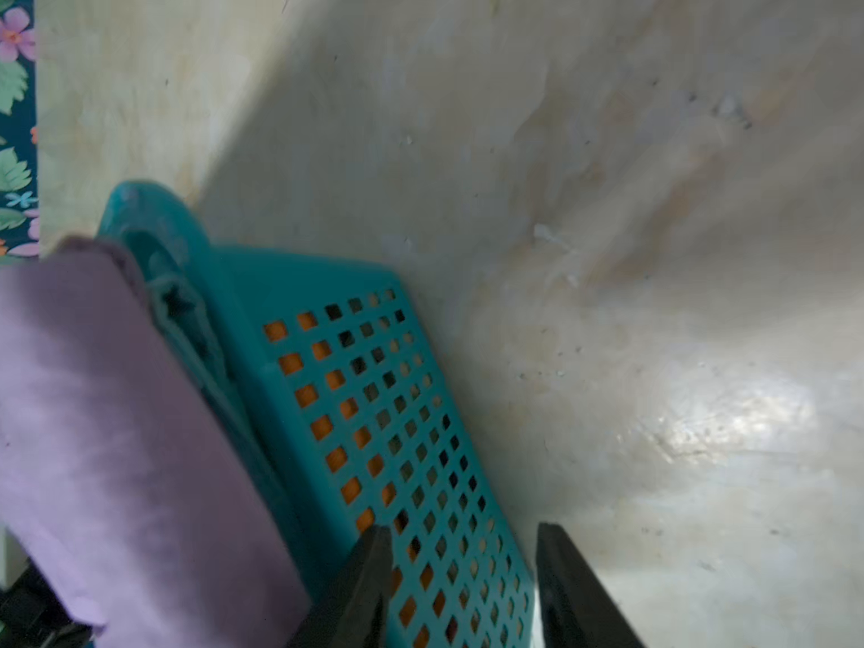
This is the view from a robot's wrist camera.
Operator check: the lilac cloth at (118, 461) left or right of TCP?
left

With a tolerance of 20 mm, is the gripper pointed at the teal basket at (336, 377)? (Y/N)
N.

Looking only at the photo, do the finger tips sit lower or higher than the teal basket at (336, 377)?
Lower.

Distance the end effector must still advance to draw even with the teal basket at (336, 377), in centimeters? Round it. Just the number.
5

